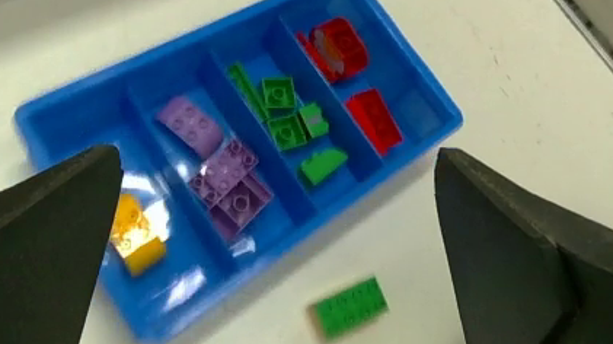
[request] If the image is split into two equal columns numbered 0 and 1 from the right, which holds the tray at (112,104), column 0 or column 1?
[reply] column 1
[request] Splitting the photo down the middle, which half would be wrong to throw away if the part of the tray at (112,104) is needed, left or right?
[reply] left
